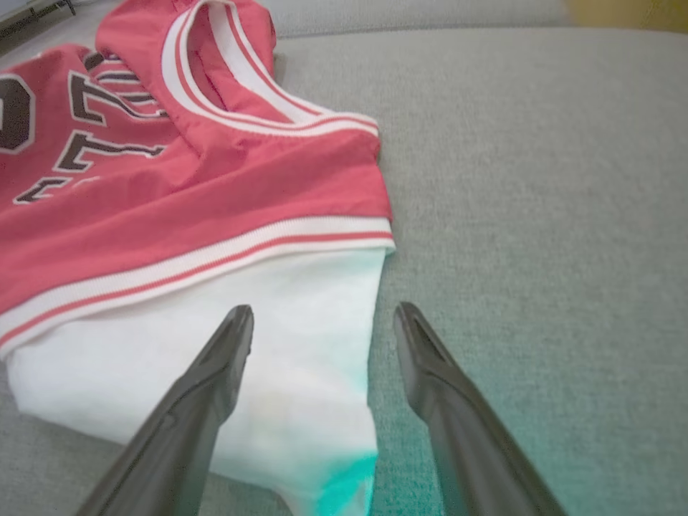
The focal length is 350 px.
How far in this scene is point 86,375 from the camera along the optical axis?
0.363 feet

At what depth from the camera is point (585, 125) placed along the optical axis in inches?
8.25

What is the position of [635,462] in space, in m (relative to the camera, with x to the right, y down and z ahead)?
(0.089, 0.063, 0.106)

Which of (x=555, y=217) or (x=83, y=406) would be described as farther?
(x=555, y=217)

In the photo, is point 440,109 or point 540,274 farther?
point 440,109

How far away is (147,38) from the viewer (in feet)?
0.759

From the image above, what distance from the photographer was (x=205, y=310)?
0.440 feet

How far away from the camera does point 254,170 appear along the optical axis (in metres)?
0.158

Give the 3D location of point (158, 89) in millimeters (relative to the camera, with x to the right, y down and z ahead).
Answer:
(-111, -100, 210)

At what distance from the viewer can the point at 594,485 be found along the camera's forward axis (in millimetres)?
103

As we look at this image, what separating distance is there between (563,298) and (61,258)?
0.212 m

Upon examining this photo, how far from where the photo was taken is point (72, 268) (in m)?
0.143

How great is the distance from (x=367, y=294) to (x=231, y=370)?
7.0 cm

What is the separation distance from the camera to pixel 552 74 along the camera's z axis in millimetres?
252

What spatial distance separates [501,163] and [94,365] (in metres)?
0.201

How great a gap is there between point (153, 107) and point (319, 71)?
11.7cm

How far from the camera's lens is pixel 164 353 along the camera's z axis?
12.0 cm

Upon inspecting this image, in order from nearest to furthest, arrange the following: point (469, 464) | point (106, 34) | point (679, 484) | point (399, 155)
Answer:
point (469, 464), point (679, 484), point (399, 155), point (106, 34)

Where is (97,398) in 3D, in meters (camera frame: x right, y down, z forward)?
(-0.081, 0.046, 0.106)

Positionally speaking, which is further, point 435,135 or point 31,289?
point 435,135

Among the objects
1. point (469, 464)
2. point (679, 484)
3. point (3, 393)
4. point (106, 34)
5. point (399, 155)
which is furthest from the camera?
point (106, 34)

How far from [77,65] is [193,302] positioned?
0.169 metres

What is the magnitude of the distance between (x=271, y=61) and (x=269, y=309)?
19.4 cm
